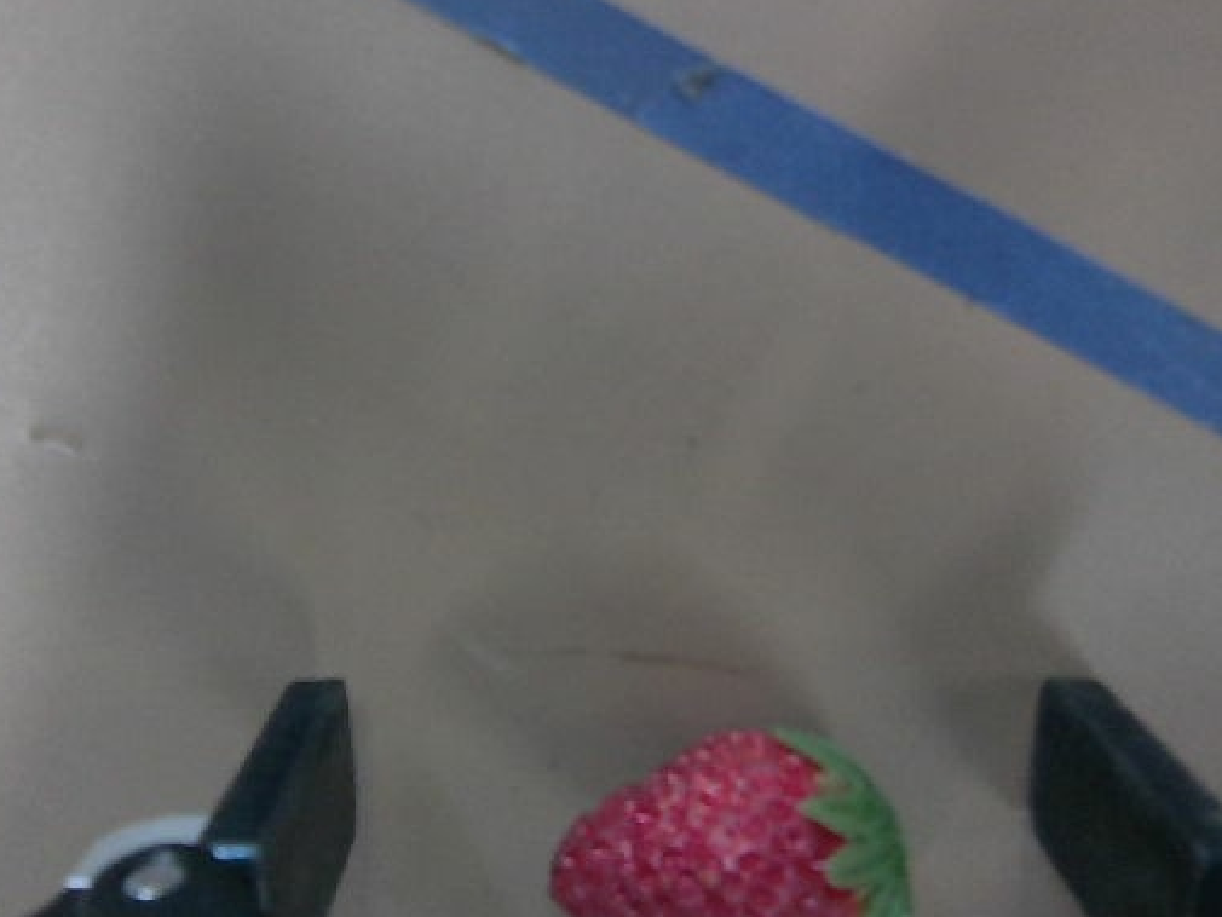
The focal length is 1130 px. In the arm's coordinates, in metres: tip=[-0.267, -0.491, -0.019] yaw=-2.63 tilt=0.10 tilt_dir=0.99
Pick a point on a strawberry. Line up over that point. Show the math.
Strawberry: at (744, 874)
Where the gripper would land: (687, 708)
Gap right in the picture ≈ 0.008 m
Gap up in the picture ≈ -0.001 m
Picture right, in the arm's axes = (cos(yaw), sin(yaw)) = (cos(-2.63), sin(-2.63)) = (-0.872, -0.490)
Picture up, in the arm's axes = (-sin(yaw), cos(yaw)) = (0.490, -0.872)
Move = gap right × picture right + gap up × picture up = 0.008 × (-0.872, -0.490) + (-0.001) × (0.490, -0.872) = (-0.007, -0.003) m
Target = tip + move = (-0.267, -0.491) + (-0.007, -0.003) = (-0.274, -0.494) m
Length of the move = √((-0.007)² + (-0.003)²) = 0.008 m
Lined up before moving (within 0.02 m)? 0.008 < 0.02, so yes
